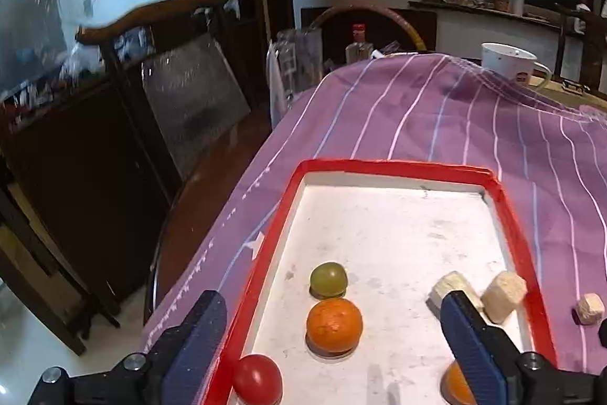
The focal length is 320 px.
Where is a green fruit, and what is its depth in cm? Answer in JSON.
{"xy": [328, 278], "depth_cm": 22.4}
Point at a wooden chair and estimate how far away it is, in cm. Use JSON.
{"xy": [163, 75], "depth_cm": 52.5}
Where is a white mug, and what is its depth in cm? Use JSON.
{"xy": [509, 62], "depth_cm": 43.1}
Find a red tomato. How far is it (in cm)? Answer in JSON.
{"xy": [257, 380], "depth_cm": 16.2}
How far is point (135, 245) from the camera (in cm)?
105.8
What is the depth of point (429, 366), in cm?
18.5
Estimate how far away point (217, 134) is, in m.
0.694
